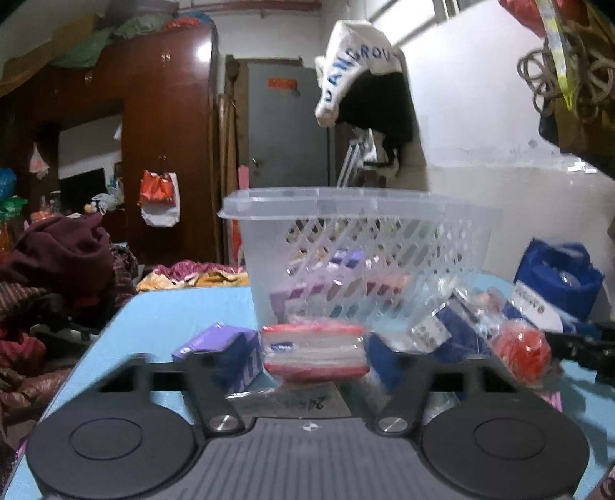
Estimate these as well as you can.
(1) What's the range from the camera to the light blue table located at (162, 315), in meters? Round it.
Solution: 0.29 meters
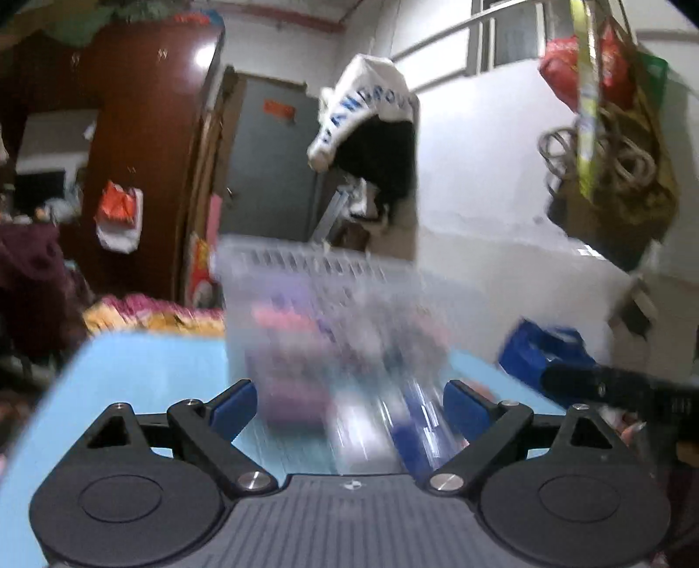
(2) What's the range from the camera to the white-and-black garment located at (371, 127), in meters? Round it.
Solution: 1.22 meters
